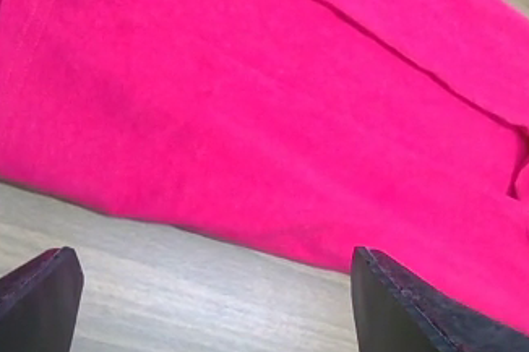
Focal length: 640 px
fingertips to the cloth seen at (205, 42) under 90 millimeters? Reply YES or NO.
NO
